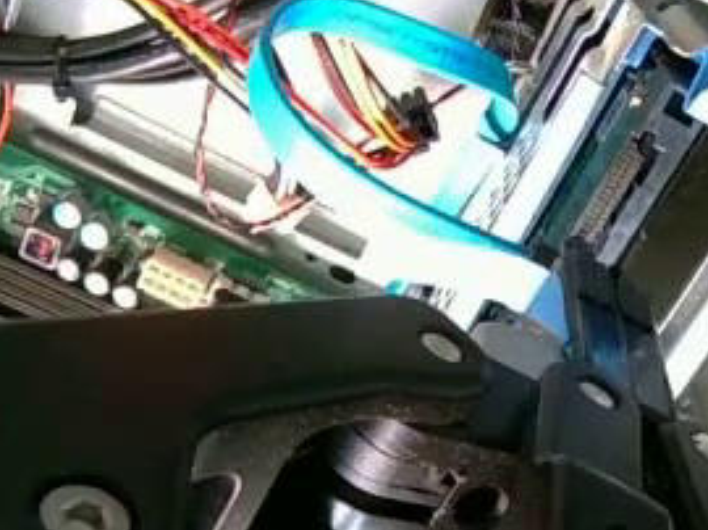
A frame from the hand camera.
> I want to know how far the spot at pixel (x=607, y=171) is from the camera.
17.3 centimetres
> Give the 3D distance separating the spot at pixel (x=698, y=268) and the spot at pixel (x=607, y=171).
2.3 centimetres
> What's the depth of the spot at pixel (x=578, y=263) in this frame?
15.9 centimetres
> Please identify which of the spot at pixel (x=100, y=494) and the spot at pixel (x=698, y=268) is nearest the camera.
The spot at pixel (x=100, y=494)
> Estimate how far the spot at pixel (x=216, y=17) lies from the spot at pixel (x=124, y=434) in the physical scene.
19.6 centimetres
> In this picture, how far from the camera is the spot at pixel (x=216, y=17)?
26.4 centimetres
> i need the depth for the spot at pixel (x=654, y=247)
17.3 centimetres
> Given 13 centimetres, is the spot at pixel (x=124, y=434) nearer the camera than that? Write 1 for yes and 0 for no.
1
